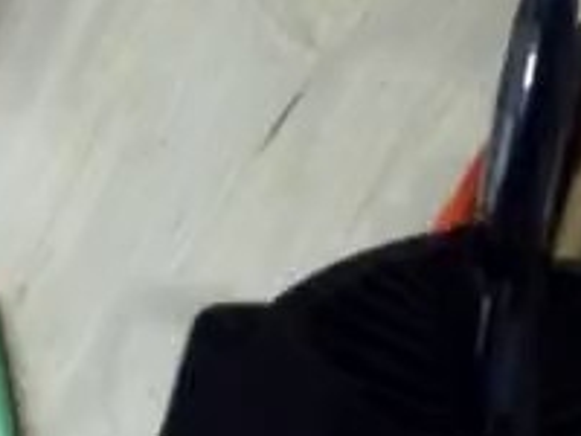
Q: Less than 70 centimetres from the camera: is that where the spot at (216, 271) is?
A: Yep.
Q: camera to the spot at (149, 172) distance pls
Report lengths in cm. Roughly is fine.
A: Approximately 42 centimetres.
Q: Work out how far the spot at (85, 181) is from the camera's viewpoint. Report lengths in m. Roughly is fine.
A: Approximately 0.44 metres.
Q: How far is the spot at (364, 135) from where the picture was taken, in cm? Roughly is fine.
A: Approximately 36 centimetres.
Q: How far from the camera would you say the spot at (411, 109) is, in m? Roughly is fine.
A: Approximately 0.34 metres.
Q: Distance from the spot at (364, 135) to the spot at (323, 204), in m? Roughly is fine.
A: Approximately 0.03 metres.
